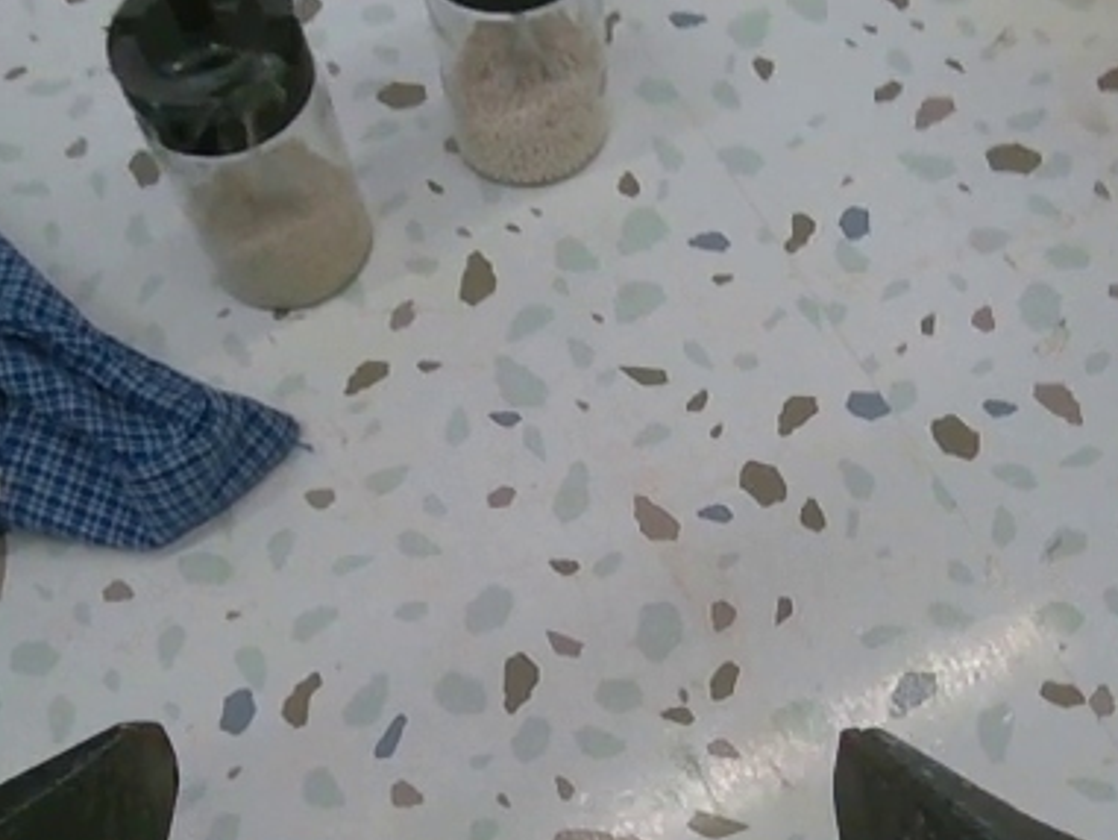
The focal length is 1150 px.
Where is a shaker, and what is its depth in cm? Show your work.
Position in the image: (209, 54)
Edges: (145, 136), (319, 74)
Size in pixels = √((319 − 145)² + (136 − 74)²) = 185 px
Actual size ≈ 5.9 cm
Distance from the camera = focal length × actual size / size in pixels = 1150 × 5.9 / 185 = 36.7 cm
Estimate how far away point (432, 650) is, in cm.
38.9
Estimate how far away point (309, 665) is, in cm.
39.0
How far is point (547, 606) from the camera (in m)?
0.39
